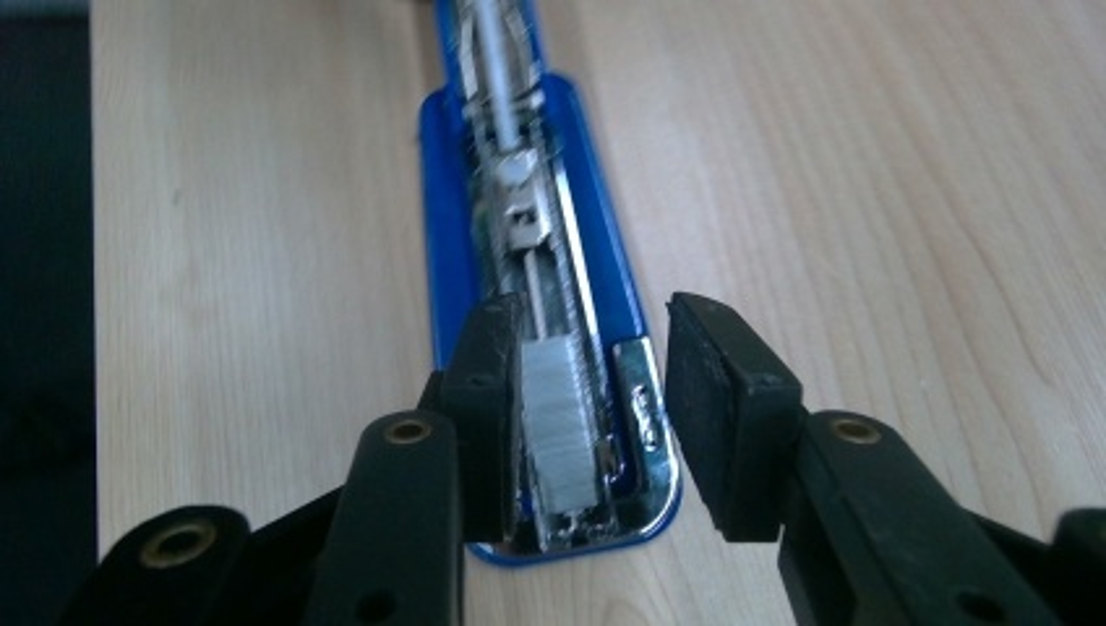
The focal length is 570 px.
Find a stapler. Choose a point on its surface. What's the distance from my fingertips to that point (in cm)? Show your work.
Where the fingertips would meet: pixel (596, 345), depth ≈ 11.2 cm
Stapler: pixel (523, 238), depth ≈ 13.2 cm
Ahead = object depth - fingertip depth = 13.2 - 11.2 = 2.0 cm
Right of the fingertips ≈ -1.6 cm
Down from the fingertips ≈ -2.4 cm
Total distance = √(ahead² + right² + down²) = √(2.0² + (-1.6)² + (-2.4)²) = 3.5 cm
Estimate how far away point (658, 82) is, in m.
0.178
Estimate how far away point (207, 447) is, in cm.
15.0
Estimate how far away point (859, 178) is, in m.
0.170
